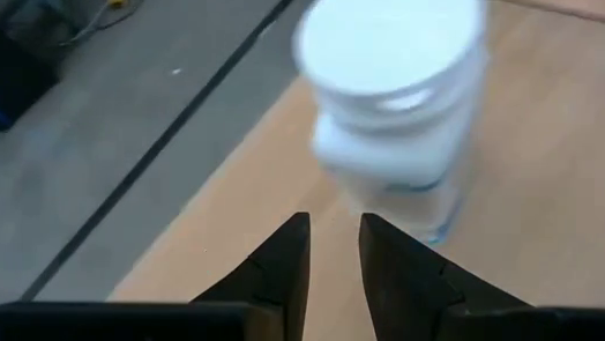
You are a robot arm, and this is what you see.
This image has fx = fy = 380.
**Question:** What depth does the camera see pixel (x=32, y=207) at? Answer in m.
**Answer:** Pixel (x=32, y=207) appears at a camera distance of 1.70 metres.

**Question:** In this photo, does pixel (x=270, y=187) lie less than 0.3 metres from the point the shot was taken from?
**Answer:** yes

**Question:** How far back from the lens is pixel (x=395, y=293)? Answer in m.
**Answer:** The z-distance from the camera to pixel (x=395, y=293) is 0.08 metres.

